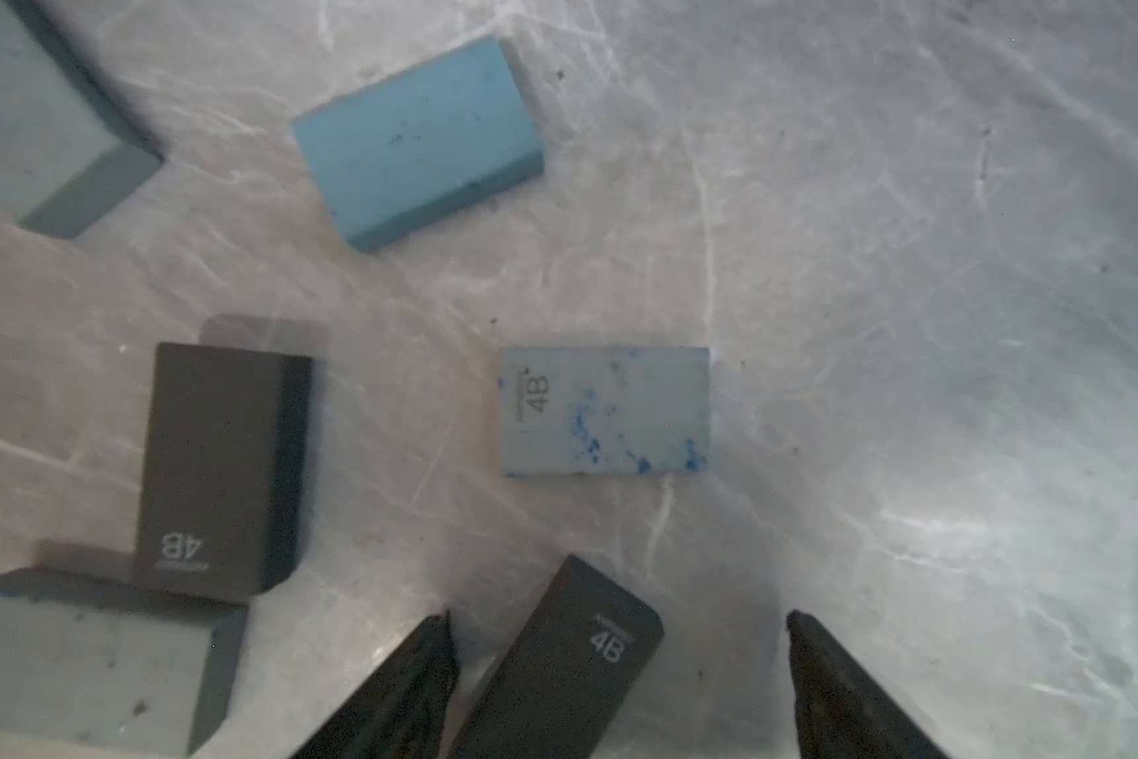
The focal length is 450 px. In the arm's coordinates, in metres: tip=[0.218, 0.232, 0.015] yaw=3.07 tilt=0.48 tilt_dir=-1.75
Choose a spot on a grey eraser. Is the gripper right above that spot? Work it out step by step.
Grey eraser: pixel (104, 672)
Where the gripper would land: (623, 641)
Error right in the picture ~ -0.099 m
Error up in the picture ~ -0.001 m
Picture right, in the arm's axes = (cos(yaw), sin(yaw)) = (cos(3.07), sin(3.07)) = (-0.997, 0.072)
Picture up, in the arm's axes = (-sin(yaw), cos(yaw)) = (-0.072, -0.997)
Move = error right * picture right + error up * picture up = -0.099 * (-0.997, 0.072) + (-0.001) * (-0.072, -0.997) = (0.099, -0.006) m
New position = tip + move = (0.218, 0.232) + (0.099, -0.006) = (0.317, 0.226) m
Length of the move = sqrt(0.099**2 + (-0.006)**2) = 0.099 m
Lined up (within 0.02 m)? 0.099 >= 0.02, so no
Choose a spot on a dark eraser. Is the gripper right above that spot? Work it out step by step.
Dark eraser: pixel (556, 679)
Where the gripper would land: (623, 641)
Error right in the picture ~ -0.014 m
Error up in the picture ~ -0.006 m
Picture right, in the arm's axes = (cos(yaw), sin(yaw)) = (cos(3.07), sin(3.07)) = (-0.997, 0.072)
Picture up, in the arm's axes = (-sin(yaw), cos(yaw)) = (-0.072, -0.997)
Move = error right * picture right + error up * picture up = -0.014 * (-0.997, 0.072) + (-0.006) * (-0.072, -0.997) = (0.014, 0.005) m
New position = tip + move = (0.218, 0.232) + (0.014, 0.005) = (0.232, 0.237) m
Length of the move = sqrt(0.014**2 + 0.005**2) = 0.015 m
Lined up (within 0.02 m)? 0.015 < 0.02, so yes
